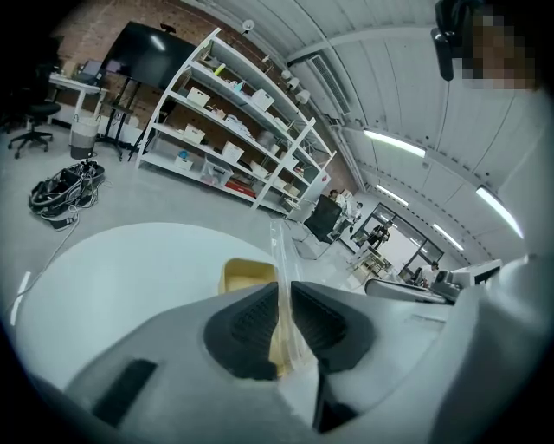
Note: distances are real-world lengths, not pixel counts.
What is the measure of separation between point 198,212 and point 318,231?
1.866 metres

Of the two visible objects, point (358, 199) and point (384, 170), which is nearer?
point (384, 170)

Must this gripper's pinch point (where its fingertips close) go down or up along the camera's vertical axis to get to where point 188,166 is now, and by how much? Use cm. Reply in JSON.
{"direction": "up", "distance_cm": 83.4}

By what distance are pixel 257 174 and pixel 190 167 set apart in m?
1.134

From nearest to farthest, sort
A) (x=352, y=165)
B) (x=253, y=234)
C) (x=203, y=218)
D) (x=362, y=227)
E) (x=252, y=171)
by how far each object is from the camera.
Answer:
(x=203, y=218) → (x=253, y=234) → (x=252, y=171) → (x=352, y=165) → (x=362, y=227)

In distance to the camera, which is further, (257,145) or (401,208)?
(401,208)

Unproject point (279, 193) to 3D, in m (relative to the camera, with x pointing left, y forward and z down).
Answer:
(0.045, 3.587, -0.660)

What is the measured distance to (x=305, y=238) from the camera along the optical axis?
2864 millimetres

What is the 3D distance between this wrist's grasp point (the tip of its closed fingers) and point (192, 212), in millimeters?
1711

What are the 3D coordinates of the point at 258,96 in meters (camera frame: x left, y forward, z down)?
(0.328, 1.491, -1.769)

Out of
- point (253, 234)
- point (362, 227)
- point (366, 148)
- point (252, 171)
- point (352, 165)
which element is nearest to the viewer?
point (253, 234)

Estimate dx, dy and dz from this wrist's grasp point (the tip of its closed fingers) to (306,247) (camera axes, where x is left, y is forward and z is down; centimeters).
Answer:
(-55.6, 264.1, 59.8)

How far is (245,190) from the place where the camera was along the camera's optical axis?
2450mm

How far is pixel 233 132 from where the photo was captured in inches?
74.60

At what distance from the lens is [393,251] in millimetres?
4752

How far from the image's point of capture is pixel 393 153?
2.577 meters

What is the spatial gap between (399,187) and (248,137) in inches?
186.88

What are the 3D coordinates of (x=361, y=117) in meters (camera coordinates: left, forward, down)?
(-1.858, 2.286, -2.309)

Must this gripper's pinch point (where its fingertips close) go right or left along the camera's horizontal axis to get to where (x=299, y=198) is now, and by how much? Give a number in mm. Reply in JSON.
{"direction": "right", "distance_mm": 460}

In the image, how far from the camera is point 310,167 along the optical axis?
3292 mm

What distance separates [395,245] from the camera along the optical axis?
4784 mm

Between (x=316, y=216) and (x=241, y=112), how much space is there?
2.420 m

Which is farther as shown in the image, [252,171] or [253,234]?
[252,171]

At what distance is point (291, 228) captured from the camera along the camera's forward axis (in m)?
3.196

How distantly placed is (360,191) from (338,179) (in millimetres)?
2318

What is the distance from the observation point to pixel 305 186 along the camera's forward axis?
326.2 centimetres

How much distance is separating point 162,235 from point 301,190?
3294 mm
